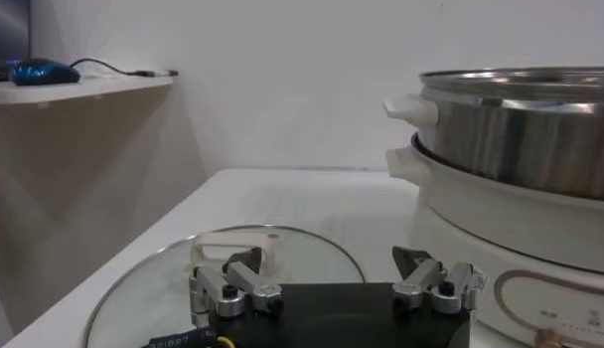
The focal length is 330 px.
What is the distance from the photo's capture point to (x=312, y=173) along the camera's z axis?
72.3 cm

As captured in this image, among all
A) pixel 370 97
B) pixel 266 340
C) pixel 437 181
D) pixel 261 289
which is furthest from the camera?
pixel 370 97

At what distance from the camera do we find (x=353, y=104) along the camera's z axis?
2.249ft

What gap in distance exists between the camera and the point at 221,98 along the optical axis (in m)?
0.726

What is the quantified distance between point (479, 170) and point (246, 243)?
223 mm

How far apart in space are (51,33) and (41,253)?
2.011 feet

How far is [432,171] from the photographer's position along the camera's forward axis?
31.5 cm

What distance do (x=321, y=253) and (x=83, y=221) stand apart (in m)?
0.773

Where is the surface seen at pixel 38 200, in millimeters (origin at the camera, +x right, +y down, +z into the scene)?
(-708, 71, 886)

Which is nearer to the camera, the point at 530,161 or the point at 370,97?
the point at 530,161

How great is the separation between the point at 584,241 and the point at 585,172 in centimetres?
5.2

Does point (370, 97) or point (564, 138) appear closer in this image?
point (564, 138)

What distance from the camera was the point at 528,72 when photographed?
1.343 ft

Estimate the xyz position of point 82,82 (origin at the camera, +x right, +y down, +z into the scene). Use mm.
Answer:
(-355, -149, 535)

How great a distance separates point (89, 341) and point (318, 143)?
1.747 ft

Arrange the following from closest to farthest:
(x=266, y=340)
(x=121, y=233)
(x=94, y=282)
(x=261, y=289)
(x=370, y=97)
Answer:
(x=266, y=340) → (x=261, y=289) → (x=94, y=282) → (x=370, y=97) → (x=121, y=233)

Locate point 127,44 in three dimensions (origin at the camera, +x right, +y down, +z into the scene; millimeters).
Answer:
(-379, -282, 717)

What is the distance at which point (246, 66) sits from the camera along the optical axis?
69.3 centimetres

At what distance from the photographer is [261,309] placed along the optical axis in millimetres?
152

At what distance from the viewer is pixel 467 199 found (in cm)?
28.2

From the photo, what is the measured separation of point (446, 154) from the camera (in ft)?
0.969

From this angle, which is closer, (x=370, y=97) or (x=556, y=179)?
(x=556, y=179)

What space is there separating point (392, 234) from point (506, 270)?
0.681 ft
